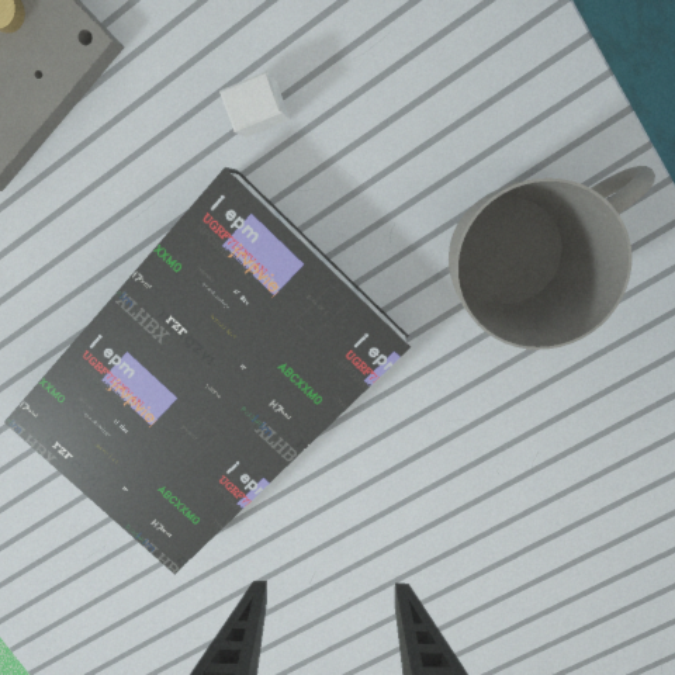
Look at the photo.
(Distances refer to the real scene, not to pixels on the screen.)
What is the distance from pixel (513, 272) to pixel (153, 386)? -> roughly 25.0 cm
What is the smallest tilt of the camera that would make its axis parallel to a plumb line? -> roughly 13 degrees
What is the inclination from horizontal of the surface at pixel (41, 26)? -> roughly 0 degrees
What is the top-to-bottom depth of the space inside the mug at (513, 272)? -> roughly 9.4 cm
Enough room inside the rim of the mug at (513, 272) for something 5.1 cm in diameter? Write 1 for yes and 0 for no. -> 1
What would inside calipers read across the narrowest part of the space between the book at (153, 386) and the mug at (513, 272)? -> roughly 4.4 cm
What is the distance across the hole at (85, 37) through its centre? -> roughly 0.9 cm
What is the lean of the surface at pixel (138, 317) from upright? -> roughly 90 degrees
